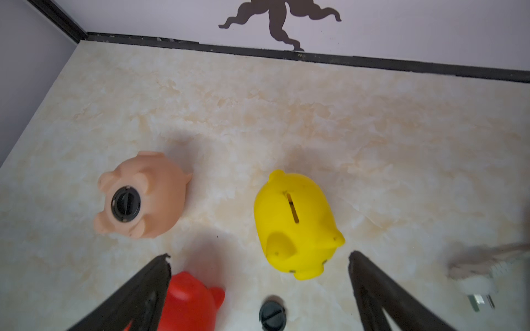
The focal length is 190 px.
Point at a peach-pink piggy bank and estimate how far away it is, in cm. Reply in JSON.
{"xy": [144, 189], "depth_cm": 23.6}
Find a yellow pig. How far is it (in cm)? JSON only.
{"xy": [301, 237], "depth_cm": 19.3}
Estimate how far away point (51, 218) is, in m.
0.364
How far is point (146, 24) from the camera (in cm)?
46.6
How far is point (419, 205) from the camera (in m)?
0.276
